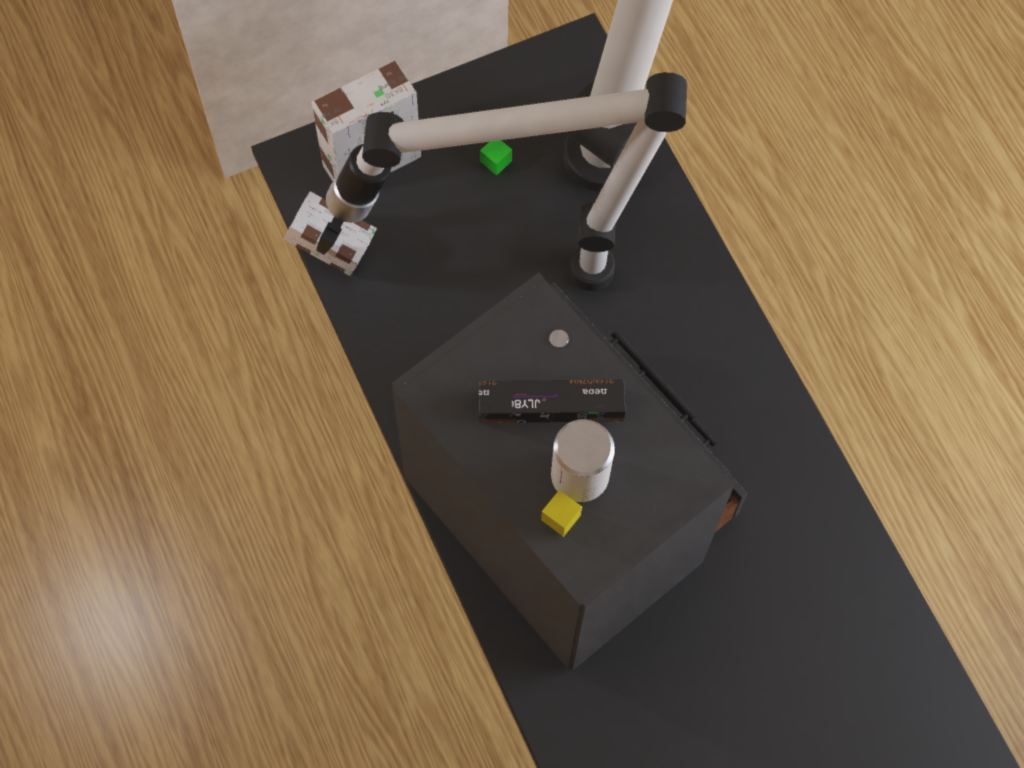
### How far does the box near (551, 401) sit from the cube near (496, 156)?
A: 1.01m
B: 1.53m
C: 0.67m
D: 2.32m
C

### what is distance of the box near (551, 401) to the camera
A: 2.22m
B: 1.22m
A

### Does the cube near (496, 156) lie farther from the camera than the spot at (672, 138)?
A: No
B: Yes
A

### The spot at (523, 534) or the spot at (293, 255), which one's closer?
A: the spot at (523, 534)
B: the spot at (293, 255)
A

